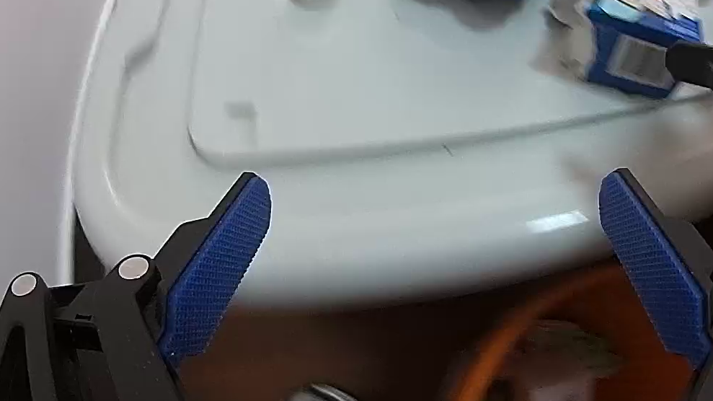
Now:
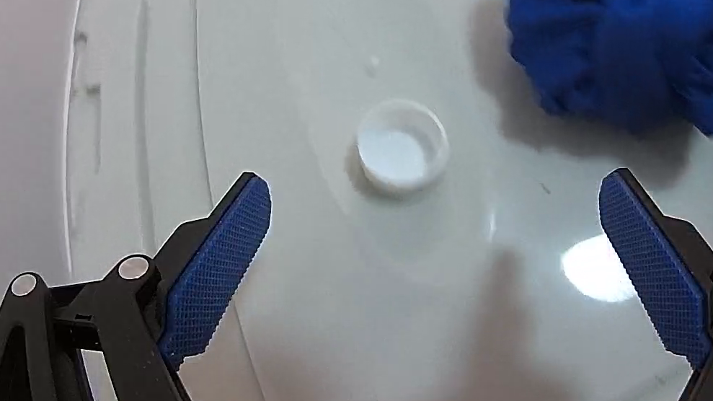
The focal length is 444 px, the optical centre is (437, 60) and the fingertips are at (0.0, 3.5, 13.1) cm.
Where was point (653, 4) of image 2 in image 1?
out of view
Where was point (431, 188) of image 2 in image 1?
[328, 2]
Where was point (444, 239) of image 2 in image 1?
[328, 29]
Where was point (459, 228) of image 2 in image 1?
[338, 25]
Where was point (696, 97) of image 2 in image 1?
out of view
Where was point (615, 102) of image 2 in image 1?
out of view
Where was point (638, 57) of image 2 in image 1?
out of view
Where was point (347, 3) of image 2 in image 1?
out of view
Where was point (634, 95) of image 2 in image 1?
out of view
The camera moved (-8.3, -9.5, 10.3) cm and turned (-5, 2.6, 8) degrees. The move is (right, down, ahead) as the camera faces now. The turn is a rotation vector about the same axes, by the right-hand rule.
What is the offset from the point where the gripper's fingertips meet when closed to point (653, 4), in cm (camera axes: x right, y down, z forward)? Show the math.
In image 1: out of view, so can't triangulate
Depth: about 14.0 cm
Right of the camera: about 7.5 cm
Down from the camera: about -1.9 cm
From the fingertips = (right, down, depth) - fingertips = (7.5, -1.9, 14.0) - (0.0, 3.5, 13.1) = (7.5, -5.4, 0.9) cm
Would the fingertips close on that exact spot? no
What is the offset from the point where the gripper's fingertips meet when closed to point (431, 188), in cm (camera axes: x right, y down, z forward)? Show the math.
In image 1: (328, 2)
Lens distortion: small
Corrected for the turn = (328, 2) rotated by (5, -2.6, -8) degrees = (295, -21)
Disparity in y = -21 - 188 = -209 px
Pixels from centre = -21 - 60 = -81 px
Depth = (focal length * move down - pixels from centre * move ahead) / disparity = (444 * (-9.5) - (-81) * 10.3) / (-209) = (-4218 - (-834.3)) / (-209) = -3383.7 / (-209) = 16.2 cm
Right of the camera = (x - centre x) * depth / focal length = (431 - 437) * 16.2 / 444 = -0.2 cm
Down from the camera = (y - centre y) * depth / focal length = (188 - 60) * 16.2 / 444 = 4.7 cm
From the fingertips = (right, down, depth) - fingertips = (-0.2, 4.7, 16.2) - (0.0, 3.5, 13.1) = (-0.2, 1.2, 3.1) cm
Would the fingertips close on that exact spot? no
